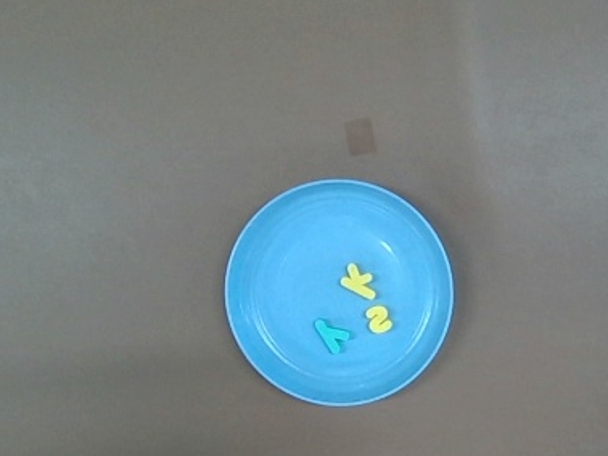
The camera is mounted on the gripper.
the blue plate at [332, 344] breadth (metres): 0.197
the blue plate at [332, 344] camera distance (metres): 0.562
